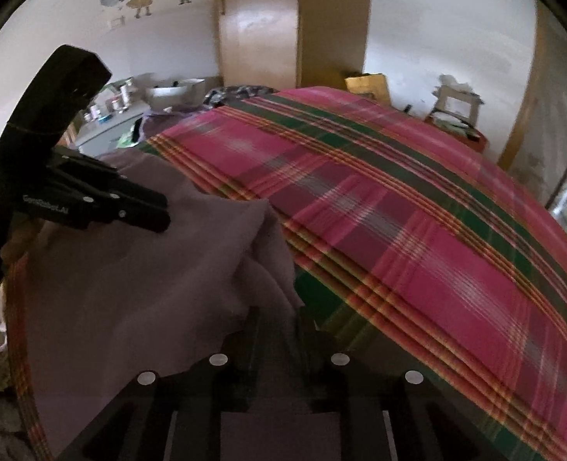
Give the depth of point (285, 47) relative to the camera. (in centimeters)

89 cm

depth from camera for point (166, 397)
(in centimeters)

6 cm

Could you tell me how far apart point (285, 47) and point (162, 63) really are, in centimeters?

86 cm

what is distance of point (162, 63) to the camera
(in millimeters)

1133 mm

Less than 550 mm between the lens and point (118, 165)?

Yes

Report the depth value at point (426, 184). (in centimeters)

24 cm

